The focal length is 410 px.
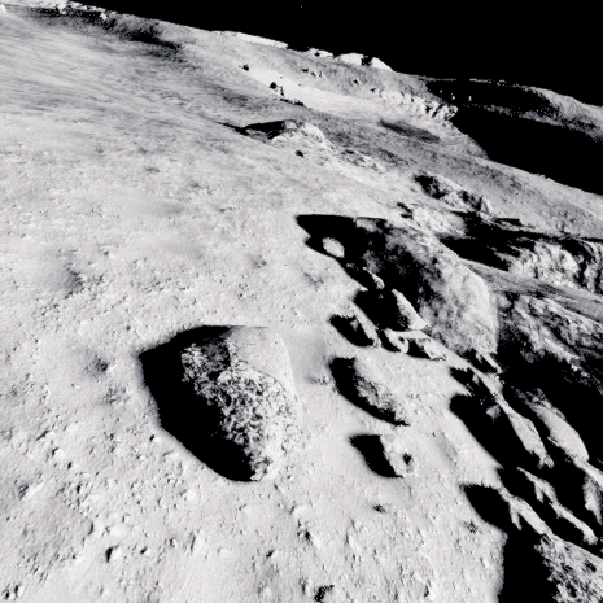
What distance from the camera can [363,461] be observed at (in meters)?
4.39

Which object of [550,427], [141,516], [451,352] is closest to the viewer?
[141,516]

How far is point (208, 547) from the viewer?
286 cm

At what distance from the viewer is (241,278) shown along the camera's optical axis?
256 inches

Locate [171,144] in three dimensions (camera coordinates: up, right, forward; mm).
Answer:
(4995, -4158, 13061)

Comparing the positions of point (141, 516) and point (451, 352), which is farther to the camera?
point (451, 352)

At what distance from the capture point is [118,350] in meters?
4.00

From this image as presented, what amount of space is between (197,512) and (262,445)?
740mm

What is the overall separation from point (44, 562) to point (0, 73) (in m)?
18.4

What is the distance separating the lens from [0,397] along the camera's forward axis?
3.04 meters

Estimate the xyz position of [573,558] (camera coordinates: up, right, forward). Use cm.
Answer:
(-266, 281, 445)

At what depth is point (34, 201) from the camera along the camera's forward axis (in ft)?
18.9

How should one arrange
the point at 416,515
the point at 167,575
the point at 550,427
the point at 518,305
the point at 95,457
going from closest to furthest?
the point at 167,575 → the point at 95,457 → the point at 416,515 → the point at 550,427 → the point at 518,305

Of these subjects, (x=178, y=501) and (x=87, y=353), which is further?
(x=87, y=353)

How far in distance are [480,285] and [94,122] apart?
11.4 meters

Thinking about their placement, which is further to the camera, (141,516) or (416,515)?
(416,515)

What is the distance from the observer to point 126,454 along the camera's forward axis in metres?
3.14

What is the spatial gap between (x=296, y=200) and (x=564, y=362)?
8172 mm

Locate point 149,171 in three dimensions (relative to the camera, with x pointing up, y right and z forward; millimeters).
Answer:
(2928, -3445, 9219)

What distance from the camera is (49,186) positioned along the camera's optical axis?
6.44 meters

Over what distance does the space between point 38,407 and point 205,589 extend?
6.04ft

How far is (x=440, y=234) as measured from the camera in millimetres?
21444

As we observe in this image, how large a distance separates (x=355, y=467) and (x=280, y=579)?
59.9 inches
